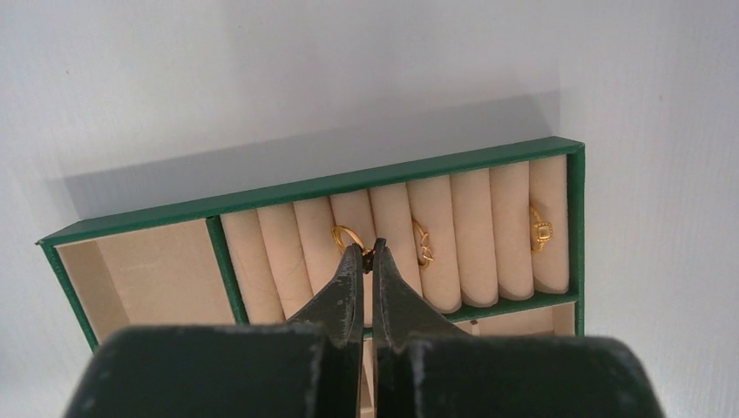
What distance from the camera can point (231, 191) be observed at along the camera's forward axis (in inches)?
6.51

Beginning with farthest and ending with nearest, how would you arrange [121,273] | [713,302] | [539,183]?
[713,302] → [121,273] → [539,183]

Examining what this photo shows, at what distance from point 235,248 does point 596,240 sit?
166 mm

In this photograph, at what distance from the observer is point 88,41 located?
0.480 feet

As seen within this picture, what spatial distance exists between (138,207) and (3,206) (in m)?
0.06

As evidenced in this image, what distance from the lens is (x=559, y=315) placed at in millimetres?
181

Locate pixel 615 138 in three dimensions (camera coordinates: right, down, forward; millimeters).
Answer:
(108, -31, 166)

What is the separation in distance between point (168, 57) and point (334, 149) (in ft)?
0.25

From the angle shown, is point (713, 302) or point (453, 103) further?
point (713, 302)

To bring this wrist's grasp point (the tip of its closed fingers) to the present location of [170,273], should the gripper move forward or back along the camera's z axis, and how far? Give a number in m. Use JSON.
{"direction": "forward", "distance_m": 0.025}

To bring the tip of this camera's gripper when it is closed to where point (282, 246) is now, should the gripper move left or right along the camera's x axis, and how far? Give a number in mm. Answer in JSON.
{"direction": "left", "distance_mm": 35}

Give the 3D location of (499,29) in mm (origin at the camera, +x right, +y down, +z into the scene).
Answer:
(51, -73, 151)

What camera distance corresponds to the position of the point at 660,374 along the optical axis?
20.5cm

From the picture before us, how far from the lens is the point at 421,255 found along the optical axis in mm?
159

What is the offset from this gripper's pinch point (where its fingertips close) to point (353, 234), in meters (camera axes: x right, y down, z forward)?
(-0.006, -0.007, 0.004)

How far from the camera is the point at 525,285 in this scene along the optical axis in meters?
0.16

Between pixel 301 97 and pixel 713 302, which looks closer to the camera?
pixel 301 97

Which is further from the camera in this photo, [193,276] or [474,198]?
[193,276]

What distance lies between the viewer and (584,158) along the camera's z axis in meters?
0.15

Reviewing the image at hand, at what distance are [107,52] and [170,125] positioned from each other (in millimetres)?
35

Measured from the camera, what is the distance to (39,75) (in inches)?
5.87

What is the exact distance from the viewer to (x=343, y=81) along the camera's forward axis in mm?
154

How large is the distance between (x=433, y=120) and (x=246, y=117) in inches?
3.11

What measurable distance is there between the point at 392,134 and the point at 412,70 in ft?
0.09

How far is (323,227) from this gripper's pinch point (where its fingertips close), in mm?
21

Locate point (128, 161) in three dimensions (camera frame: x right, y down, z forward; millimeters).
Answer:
(-105, -21, 160)

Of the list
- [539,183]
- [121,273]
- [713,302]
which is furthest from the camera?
[713,302]
